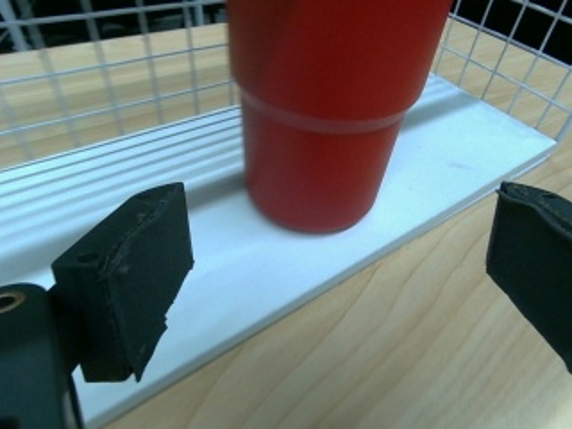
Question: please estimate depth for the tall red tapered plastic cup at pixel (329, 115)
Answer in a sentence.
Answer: The tall red tapered plastic cup at pixel (329, 115) sits about 5.5 inches away.

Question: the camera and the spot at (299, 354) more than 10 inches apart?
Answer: No.

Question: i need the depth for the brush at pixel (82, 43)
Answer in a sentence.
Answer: I don't see a brush.

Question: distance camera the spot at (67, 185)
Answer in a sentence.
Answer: It's 8.3 inches away.

